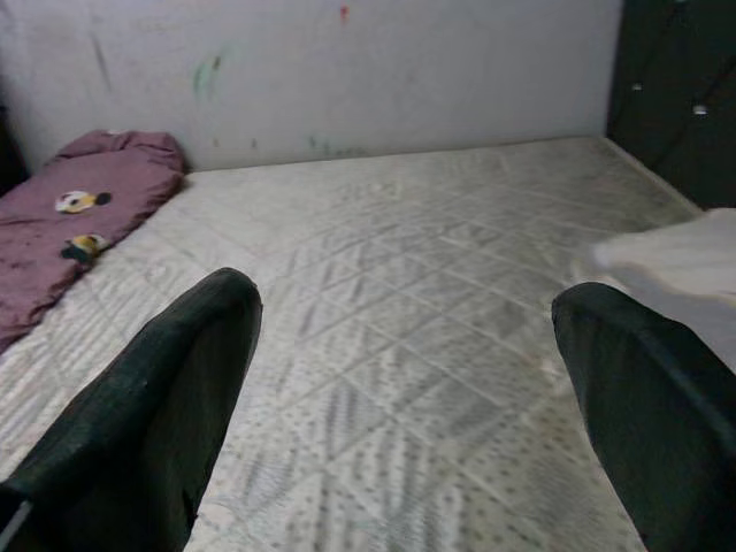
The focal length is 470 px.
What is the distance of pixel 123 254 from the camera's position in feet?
3.368

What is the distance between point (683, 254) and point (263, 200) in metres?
0.931

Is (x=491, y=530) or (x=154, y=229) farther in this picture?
(x=154, y=229)

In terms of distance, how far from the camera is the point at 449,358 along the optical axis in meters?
0.627

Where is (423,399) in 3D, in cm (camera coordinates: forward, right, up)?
(57.0, 6.6, -15.5)

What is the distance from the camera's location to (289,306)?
2.534 ft

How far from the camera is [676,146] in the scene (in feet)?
3.117

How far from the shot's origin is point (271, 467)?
510 millimetres

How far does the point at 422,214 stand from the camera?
1020 millimetres

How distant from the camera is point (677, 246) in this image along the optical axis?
0.542 metres

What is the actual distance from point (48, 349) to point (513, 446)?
28.67 inches

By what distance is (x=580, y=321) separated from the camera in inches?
3.63

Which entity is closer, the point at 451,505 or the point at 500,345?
the point at 451,505

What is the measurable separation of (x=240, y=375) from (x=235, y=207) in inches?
45.10

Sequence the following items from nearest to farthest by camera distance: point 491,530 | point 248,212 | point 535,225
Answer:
1. point 491,530
2. point 535,225
3. point 248,212

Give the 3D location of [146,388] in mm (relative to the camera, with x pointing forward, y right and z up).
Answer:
(61, -29, -15)

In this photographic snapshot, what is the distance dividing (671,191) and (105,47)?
1.509m

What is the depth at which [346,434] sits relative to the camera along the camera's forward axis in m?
0.538

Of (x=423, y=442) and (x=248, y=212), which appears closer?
(x=423, y=442)

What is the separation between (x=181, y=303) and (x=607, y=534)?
1.564ft

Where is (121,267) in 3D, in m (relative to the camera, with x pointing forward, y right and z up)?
(0.978, -0.521, 0.012)

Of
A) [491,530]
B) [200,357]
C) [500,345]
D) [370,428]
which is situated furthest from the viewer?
[500,345]

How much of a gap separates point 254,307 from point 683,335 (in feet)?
0.256
